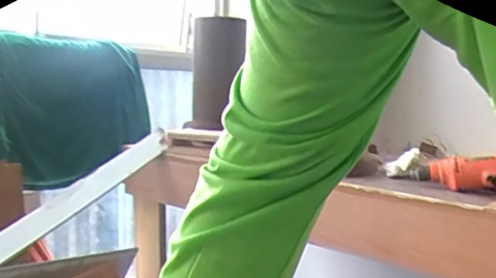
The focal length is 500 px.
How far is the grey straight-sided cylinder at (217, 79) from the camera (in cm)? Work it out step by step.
Edge pixels: (220, 16), (215, 129)
Physical size ≈ 35.2 cm
Size in the image = √((220 - 215)² + (129 - 16)²) = 113 px
Depth = focal length × physical size / size in the image = 500 × 35.2 / 113 = 155.8 cm
